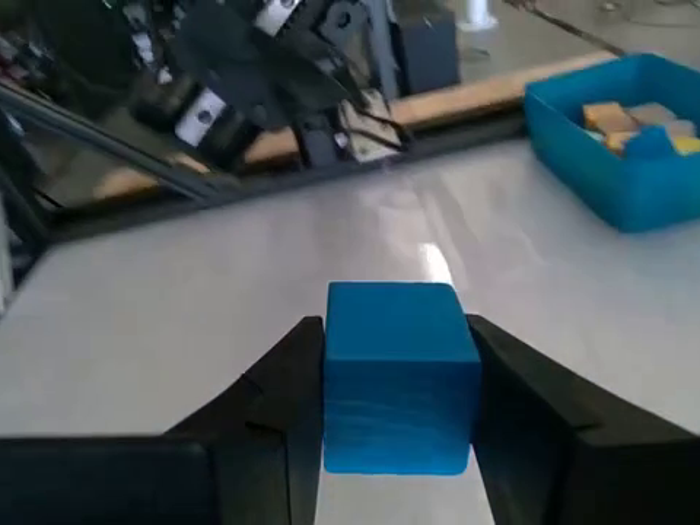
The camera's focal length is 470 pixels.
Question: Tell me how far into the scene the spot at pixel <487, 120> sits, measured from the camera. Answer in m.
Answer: Approximately 0.544 m

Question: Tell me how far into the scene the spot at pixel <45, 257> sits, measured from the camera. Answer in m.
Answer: Approximately 0.557 m

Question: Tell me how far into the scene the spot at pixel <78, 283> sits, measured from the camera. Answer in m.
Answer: Approximately 0.496 m

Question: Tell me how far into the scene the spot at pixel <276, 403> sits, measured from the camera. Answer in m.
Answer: Approximately 0.067 m

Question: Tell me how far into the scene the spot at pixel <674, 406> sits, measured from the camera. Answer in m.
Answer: Approximately 0.262 m

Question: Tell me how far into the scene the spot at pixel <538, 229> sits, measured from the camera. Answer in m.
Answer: Approximately 0.401 m

